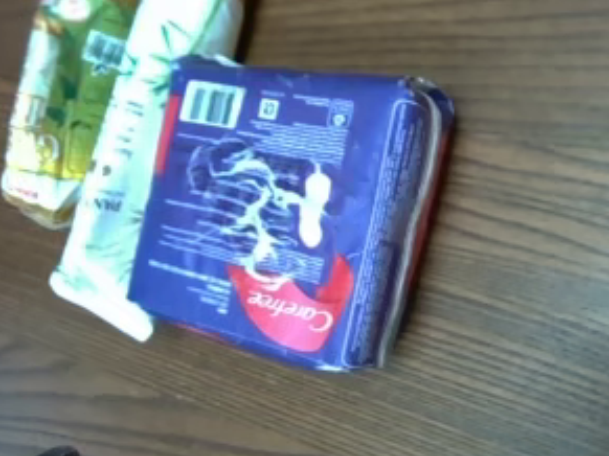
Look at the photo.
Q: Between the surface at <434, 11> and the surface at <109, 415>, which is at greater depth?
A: the surface at <109, 415>
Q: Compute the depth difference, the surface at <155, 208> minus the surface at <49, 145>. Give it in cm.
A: roughly -6.5 centimetres
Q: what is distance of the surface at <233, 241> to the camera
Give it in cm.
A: roughly 29.5 centimetres
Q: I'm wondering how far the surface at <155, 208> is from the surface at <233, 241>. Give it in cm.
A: roughly 4.8 centimetres
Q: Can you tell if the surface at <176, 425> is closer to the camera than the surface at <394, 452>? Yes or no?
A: no
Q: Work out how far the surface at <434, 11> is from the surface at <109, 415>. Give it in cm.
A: roughly 28.6 centimetres
